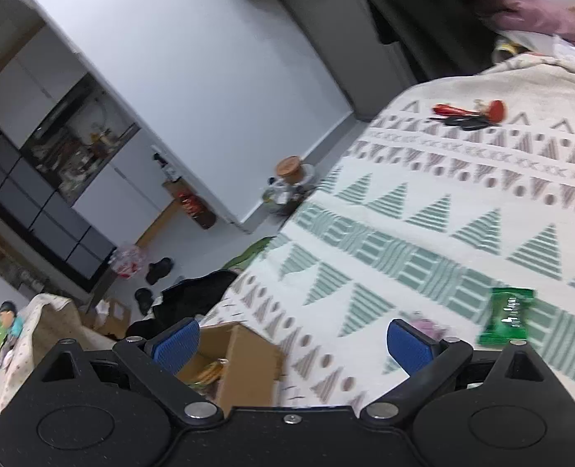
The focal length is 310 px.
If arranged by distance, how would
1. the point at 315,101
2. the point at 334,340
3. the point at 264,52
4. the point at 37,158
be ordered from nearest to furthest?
the point at 334,340 < the point at 264,52 < the point at 315,101 < the point at 37,158

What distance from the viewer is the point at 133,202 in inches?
92.98

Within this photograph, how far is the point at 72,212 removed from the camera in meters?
2.511

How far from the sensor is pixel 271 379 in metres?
0.351

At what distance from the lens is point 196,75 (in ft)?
4.062

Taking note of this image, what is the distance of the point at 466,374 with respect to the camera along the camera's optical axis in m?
0.075

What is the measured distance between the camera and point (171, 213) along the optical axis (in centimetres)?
250.6

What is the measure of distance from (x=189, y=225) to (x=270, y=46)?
132.8 cm

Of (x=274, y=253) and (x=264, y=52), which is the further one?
(x=264, y=52)

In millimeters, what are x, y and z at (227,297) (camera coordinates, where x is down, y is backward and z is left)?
(118, -561, 112)

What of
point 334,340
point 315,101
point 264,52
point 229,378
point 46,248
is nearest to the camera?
point 229,378

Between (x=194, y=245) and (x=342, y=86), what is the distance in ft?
4.304

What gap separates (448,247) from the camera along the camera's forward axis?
34.8 cm

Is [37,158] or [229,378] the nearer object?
[229,378]

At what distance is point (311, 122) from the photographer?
1.604m

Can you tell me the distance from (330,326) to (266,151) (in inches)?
49.91

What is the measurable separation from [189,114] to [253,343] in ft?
3.983

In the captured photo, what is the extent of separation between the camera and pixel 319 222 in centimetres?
54.2

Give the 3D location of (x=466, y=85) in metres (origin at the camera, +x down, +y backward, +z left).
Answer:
(-0.301, -0.493, -0.355)

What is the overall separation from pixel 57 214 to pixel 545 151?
3365 mm

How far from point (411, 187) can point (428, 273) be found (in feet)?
0.544

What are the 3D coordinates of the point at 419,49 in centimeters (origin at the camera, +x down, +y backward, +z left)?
(-46.1, -62.2, -32.4)
